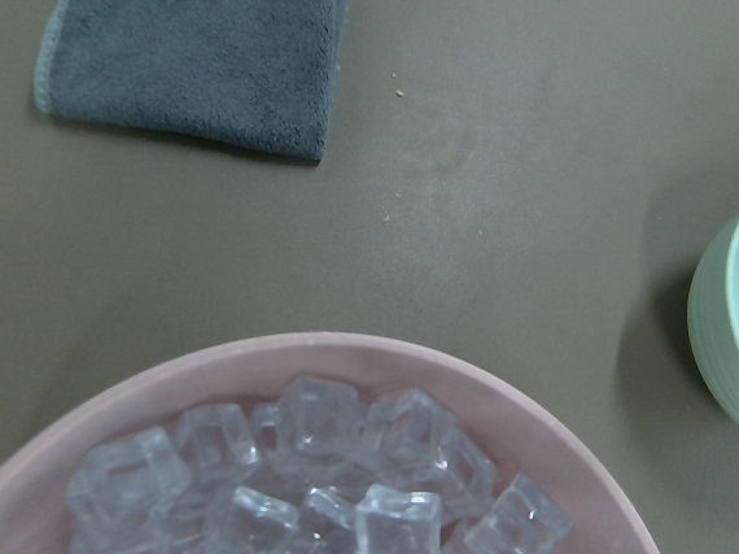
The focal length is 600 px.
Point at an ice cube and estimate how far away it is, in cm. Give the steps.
Location: (254, 526)
Opposite edges: (208, 533), (289, 541)
Size in the image = √((289 − 208)² + (541 − 533)²) = 81 px
Actual size ≈ 2.3 cm
Depth = focal length × actual size / size in the image = 600 × 2.3 / 81 = 17.0 cm
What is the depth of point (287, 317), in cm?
25.9
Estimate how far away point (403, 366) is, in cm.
16.9
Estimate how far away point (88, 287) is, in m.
0.24
